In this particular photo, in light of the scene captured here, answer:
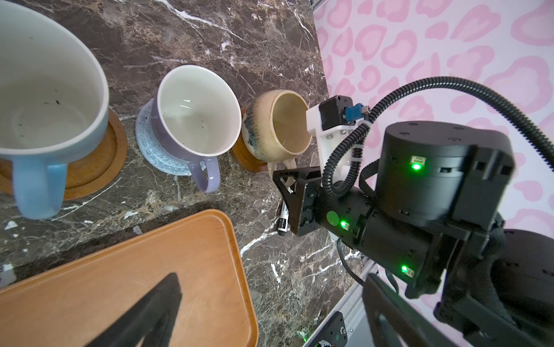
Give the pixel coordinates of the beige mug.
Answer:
(288, 126)

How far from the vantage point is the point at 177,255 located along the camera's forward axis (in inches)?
9.84

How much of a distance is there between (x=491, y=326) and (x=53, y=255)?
0.347 m

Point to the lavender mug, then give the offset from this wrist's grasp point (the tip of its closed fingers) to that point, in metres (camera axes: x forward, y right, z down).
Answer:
(194, 111), offset (0.176, -0.105, -0.131)

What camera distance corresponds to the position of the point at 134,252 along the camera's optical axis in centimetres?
22.2

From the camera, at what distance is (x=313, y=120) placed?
0.229 meters

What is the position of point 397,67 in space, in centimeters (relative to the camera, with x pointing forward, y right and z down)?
(46.4, 30.6, -23.7)

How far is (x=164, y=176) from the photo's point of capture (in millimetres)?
253

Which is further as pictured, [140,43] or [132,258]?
[140,43]

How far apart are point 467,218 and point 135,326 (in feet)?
0.608

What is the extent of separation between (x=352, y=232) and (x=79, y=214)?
10.96 inches

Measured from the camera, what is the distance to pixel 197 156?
0.196 metres

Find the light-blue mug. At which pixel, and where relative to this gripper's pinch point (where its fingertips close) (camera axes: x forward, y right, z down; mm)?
[45, 105], offset (89, -215, -111)

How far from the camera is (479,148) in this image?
113 mm

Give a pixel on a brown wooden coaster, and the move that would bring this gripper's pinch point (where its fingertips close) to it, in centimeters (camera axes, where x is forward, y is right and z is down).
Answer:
(246, 159), offset (22.4, -4.0, -7.1)

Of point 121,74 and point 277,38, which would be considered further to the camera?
point 277,38

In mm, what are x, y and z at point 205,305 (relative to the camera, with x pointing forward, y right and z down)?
(265, -88, 169)

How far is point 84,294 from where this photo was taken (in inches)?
7.61

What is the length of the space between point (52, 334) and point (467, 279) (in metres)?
0.345

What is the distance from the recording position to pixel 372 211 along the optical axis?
181 mm

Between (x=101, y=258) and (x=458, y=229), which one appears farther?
(x=101, y=258)
